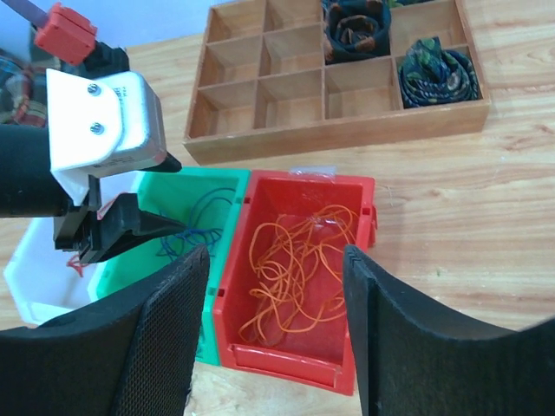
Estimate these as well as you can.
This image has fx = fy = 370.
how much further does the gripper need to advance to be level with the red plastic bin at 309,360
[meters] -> About 0.020 m.
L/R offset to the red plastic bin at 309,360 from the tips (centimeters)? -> Right by 2.1 cm.
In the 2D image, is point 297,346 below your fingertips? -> Yes.
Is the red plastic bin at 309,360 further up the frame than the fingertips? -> No.
